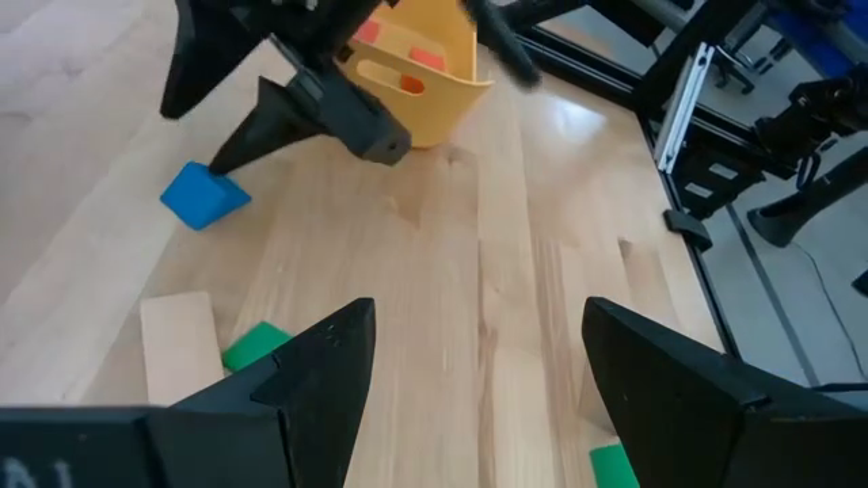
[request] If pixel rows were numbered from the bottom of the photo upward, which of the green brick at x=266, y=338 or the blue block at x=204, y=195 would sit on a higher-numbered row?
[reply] the blue block
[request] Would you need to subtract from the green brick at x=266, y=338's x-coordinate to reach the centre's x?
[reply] no
